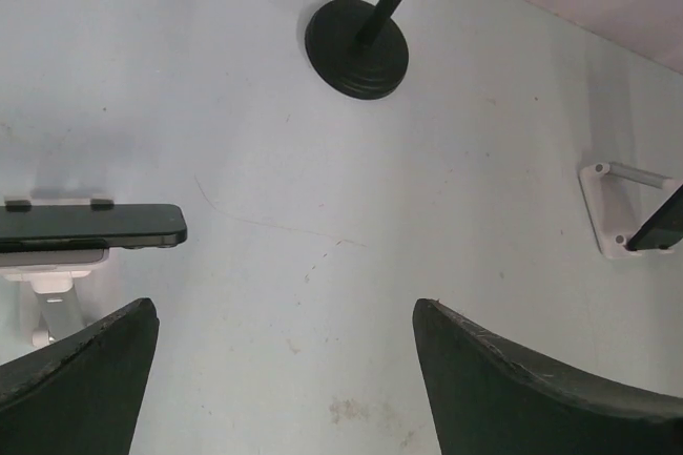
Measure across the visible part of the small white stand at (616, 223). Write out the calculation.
Physical span ≈ 10.3 cm
Edges: (607, 258), (632, 168)
Apparent span = √((632 - 607)² + (258 - 168)²) = 93 px
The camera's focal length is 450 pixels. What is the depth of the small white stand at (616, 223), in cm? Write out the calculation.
Distance from the camera = focal length × physical span / apparent span = 450 × 10.3 / 93 = 49.8 cm
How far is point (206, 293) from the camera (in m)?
0.36
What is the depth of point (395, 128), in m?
0.46
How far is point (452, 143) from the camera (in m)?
0.48
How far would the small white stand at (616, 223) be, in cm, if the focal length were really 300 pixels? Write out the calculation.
Distance from the camera = focal length × physical span / apparent span = 300 × 10.3 / 93 = 33.2 cm
